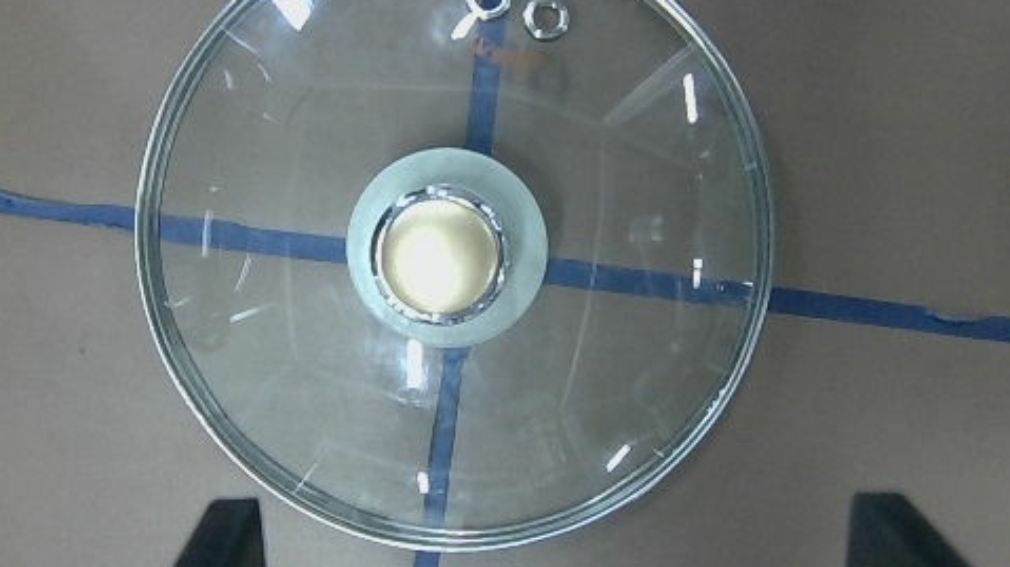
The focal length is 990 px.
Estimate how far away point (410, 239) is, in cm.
31.1
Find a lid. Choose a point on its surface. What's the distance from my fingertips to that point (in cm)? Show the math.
Where the fingertips would meet: pixel (554, 528), depth ≈ 15.9 cm
Lid: pixel (454, 197), depth ≈ 31.3 cm
Forward = object depth − fingertip depth = 31.3 − 15.9 = 15.4 cm
Right of the fingertips ≈ -2.1 cm
Down from the fingertips ≈ -6.8 cm
Total distance = √(forward² + right² + down²) = √(15.4² + (-2.1)² + (-6.8)²) = 17.0 cm
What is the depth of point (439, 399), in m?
0.383
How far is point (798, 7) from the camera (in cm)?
35.6
